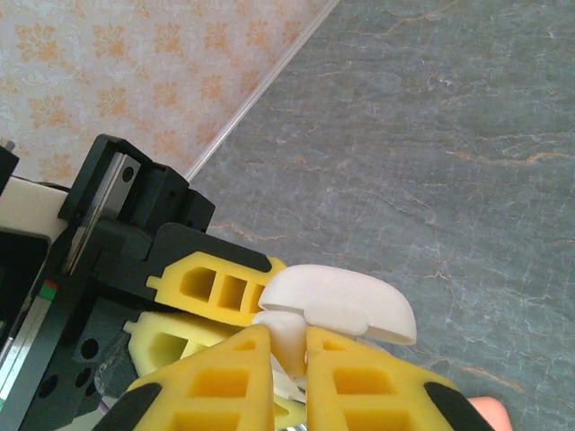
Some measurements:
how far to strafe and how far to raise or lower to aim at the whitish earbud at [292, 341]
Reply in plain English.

Just 0.0 cm left and 0.2 cm up.

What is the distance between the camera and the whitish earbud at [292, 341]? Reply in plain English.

About 9.2 cm.

